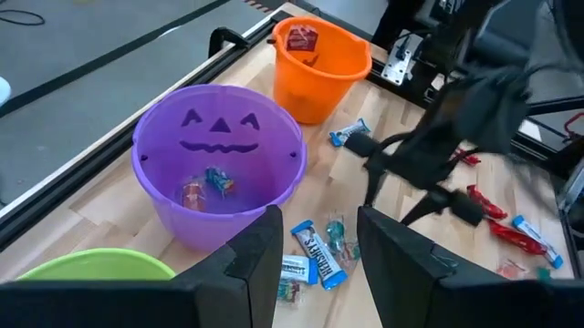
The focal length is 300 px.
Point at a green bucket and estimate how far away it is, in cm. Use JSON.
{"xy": [100, 263], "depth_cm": 23.4}
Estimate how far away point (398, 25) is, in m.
0.922
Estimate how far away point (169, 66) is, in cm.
178.6
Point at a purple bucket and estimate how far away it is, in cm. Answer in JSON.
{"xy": [215, 126], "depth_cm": 39.1}
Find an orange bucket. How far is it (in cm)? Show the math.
Location: (323, 56)
Opposite edges: (321, 19), (323, 121)
Size in pixels = √((323 − 321)² + (121 − 19)²) = 102 px
Actual size ≈ 18.1 cm
Distance from the camera = focal length × actual size ÷ size in pixels = 300 × 18.1 ÷ 102 = 53.2 cm
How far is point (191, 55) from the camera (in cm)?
190.5
